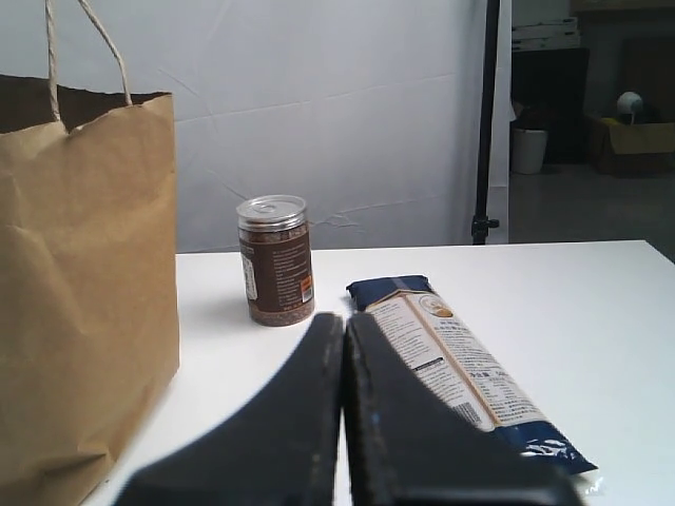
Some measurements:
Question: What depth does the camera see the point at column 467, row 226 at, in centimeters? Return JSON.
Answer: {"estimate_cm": 97.4}

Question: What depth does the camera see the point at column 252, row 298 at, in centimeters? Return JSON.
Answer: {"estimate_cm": 54.4}

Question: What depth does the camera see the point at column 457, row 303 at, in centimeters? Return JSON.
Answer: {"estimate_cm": 56.6}

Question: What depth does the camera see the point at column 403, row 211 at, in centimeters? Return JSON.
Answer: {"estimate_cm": 96.5}

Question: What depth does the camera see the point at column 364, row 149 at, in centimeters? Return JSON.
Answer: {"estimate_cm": 92.5}

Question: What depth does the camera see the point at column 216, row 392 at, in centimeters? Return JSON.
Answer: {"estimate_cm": 45.2}

